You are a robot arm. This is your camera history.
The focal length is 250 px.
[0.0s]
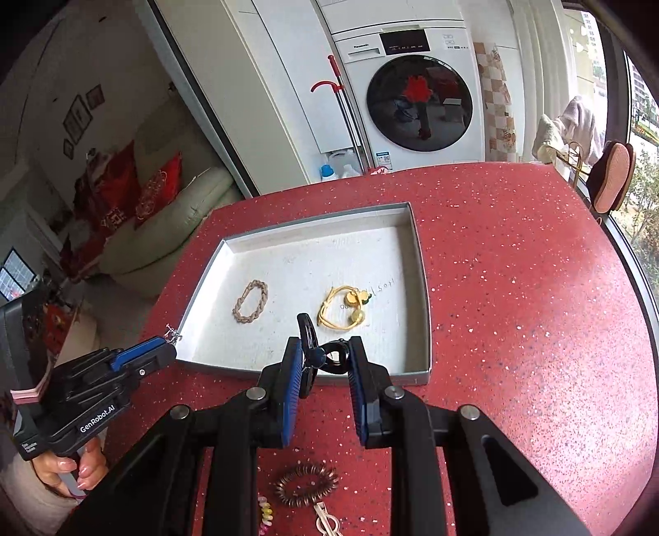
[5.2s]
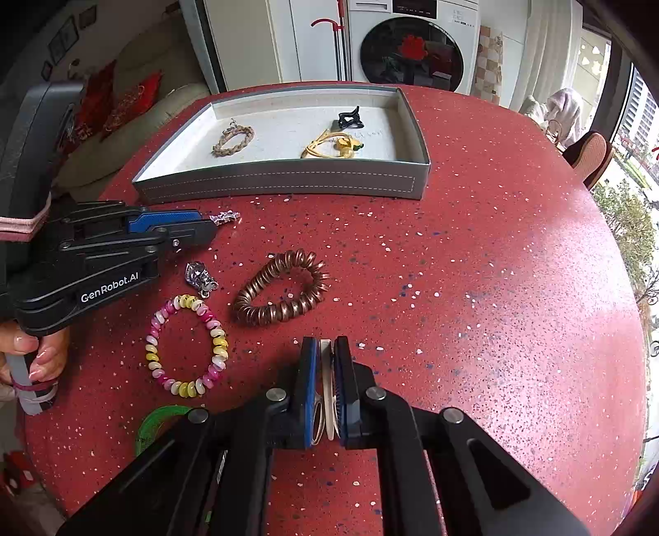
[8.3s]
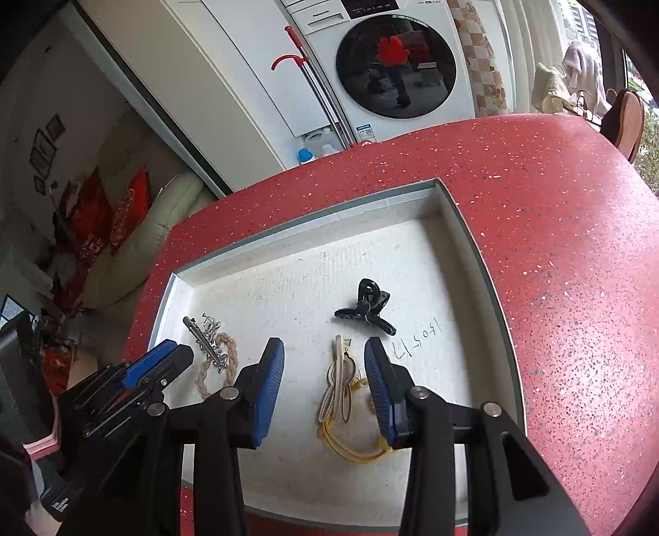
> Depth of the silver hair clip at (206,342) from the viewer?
about 20.6 cm
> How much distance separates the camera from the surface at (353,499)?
about 10.7 cm
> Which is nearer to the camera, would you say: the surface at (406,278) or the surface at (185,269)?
the surface at (406,278)
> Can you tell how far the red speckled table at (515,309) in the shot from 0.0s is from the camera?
about 19.6 cm
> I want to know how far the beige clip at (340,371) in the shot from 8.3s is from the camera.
about 14.9 cm
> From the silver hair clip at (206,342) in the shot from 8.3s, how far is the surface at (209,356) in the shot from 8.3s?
about 1.2 cm
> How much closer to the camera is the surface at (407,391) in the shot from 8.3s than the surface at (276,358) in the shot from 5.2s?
6.2 cm
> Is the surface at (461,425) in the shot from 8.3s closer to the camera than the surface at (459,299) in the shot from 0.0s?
yes
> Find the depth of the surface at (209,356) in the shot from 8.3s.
about 20.4 cm
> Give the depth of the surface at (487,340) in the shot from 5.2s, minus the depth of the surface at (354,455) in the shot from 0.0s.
-4.2 cm
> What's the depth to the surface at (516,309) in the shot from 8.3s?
about 12.7 cm
